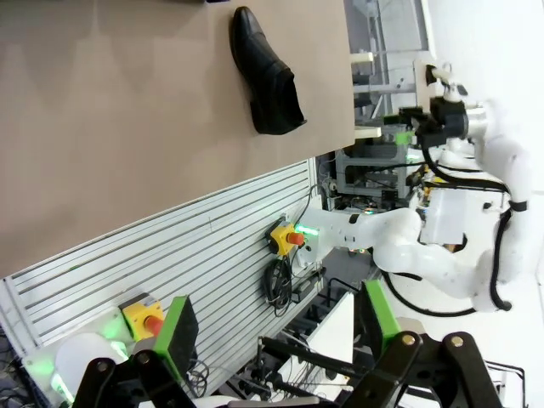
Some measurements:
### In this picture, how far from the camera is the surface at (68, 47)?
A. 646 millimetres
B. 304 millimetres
B

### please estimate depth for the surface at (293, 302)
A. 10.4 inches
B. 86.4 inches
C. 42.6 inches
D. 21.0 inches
C

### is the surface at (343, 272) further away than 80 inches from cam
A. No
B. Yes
B

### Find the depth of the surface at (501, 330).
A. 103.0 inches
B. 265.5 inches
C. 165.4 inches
A

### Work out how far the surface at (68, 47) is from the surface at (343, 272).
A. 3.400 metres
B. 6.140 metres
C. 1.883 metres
A

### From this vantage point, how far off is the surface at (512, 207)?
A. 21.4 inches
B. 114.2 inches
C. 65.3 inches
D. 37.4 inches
A

